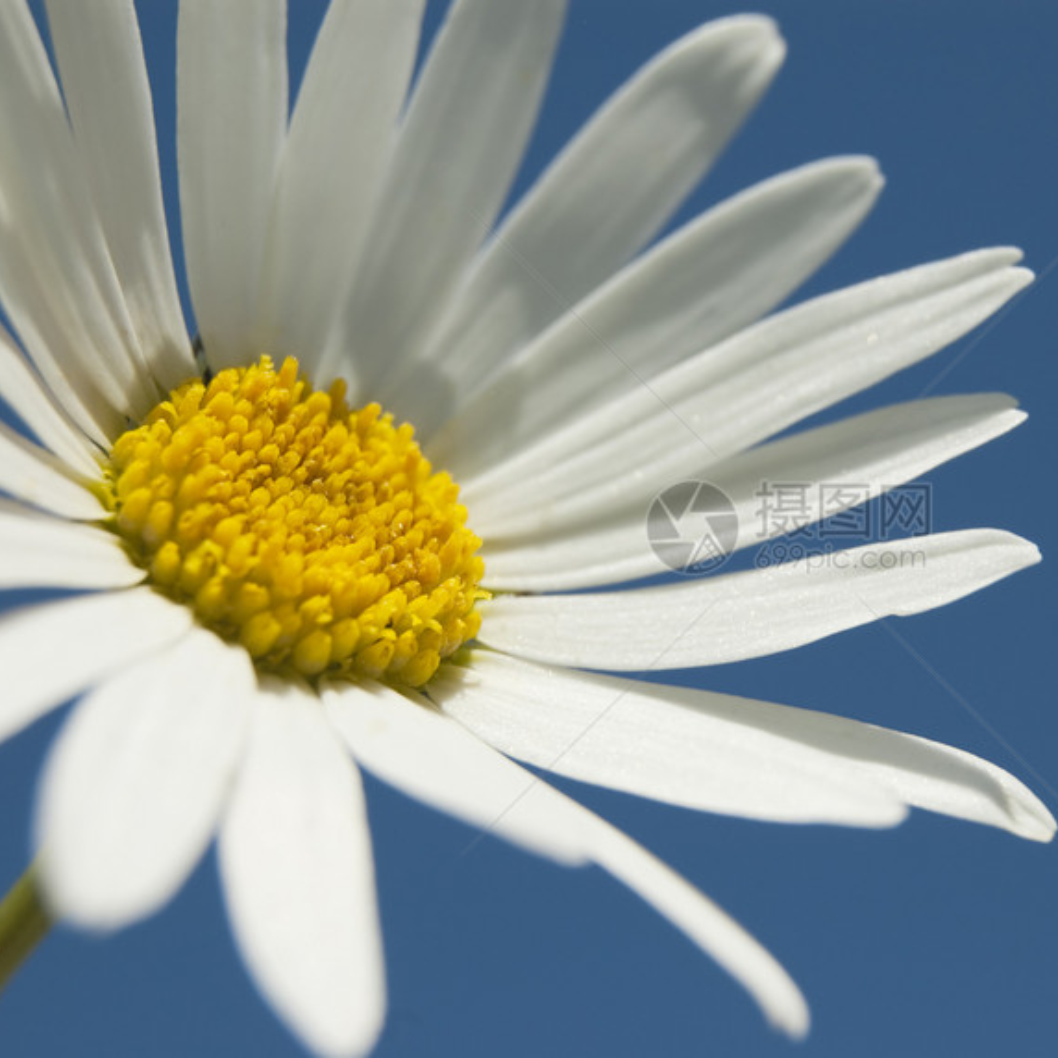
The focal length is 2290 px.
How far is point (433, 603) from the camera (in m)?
0.084
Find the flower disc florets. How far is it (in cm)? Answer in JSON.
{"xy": [300, 524], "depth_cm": 8.2}
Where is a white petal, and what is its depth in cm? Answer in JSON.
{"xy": [724, 751], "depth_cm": 7.8}
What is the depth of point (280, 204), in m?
0.087
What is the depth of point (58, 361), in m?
0.079
